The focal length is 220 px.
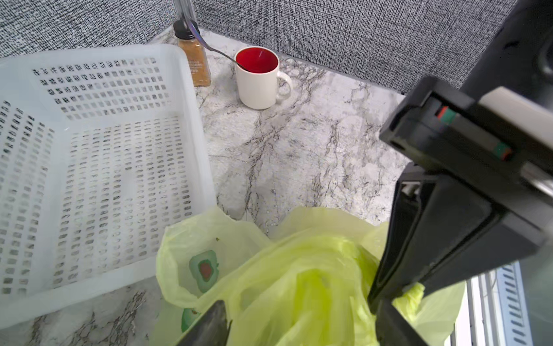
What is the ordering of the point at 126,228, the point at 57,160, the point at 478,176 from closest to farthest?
the point at 478,176
the point at 126,228
the point at 57,160

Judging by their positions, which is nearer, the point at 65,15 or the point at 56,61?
the point at 56,61

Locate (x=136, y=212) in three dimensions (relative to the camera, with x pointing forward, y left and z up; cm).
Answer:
(33.6, 20.1, -5.5)

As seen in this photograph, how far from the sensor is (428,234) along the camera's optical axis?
0.09 metres

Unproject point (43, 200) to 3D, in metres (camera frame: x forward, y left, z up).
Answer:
(0.338, 0.322, -0.038)

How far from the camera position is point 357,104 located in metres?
0.49

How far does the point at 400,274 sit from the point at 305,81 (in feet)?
1.62

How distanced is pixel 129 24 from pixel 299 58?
38.7 cm

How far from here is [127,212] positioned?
0.34 meters

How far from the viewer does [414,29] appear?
19.13 inches

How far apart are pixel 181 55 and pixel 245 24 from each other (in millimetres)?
329

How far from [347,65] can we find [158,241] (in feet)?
1.91

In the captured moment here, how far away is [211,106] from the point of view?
0.46 metres

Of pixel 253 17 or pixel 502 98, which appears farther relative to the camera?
pixel 253 17

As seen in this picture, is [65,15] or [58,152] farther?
[65,15]

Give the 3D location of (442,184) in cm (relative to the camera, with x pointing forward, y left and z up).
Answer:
(8.0, -6.6, -0.4)

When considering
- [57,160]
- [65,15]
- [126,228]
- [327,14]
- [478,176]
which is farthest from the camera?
[327,14]

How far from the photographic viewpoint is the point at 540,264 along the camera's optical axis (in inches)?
12.58

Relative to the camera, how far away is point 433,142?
0.260ft

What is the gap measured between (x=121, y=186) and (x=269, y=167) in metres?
0.23

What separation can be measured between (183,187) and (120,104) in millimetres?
182

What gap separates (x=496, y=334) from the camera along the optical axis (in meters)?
0.27

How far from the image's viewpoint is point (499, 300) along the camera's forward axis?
289 millimetres
